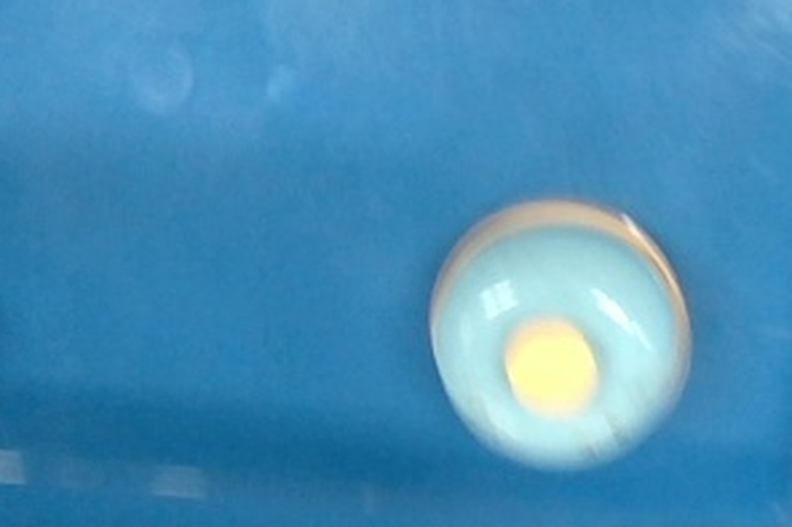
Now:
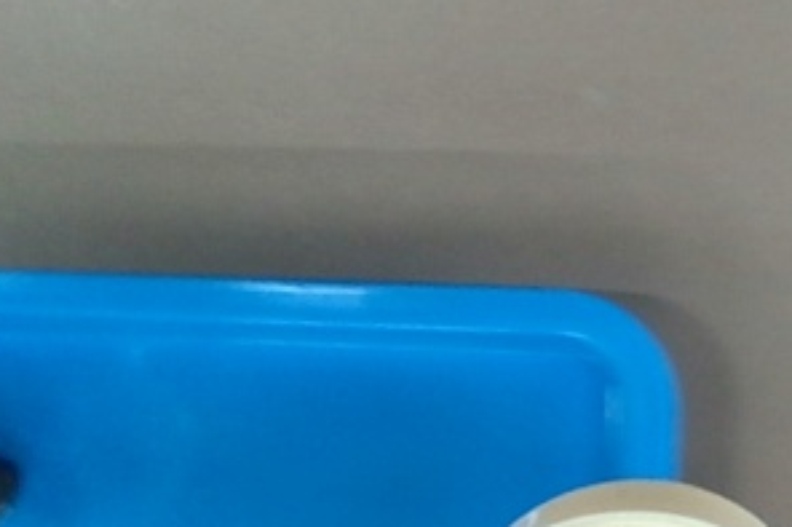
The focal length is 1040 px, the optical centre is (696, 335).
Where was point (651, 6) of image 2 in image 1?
out of view
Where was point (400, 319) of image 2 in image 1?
out of view
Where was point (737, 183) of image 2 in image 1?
out of view
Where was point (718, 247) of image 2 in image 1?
out of view
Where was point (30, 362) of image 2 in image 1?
out of view
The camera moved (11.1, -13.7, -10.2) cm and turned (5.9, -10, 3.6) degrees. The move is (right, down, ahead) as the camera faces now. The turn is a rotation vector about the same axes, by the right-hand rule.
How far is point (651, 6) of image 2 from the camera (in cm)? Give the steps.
Match in image 1: out of view, so can't triangulate
Estimated depth ≈ 33.2 cm
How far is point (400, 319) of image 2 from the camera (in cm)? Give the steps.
Match in image 1: out of view, so can't triangulate
Estimated depth ≈ 32.2 cm
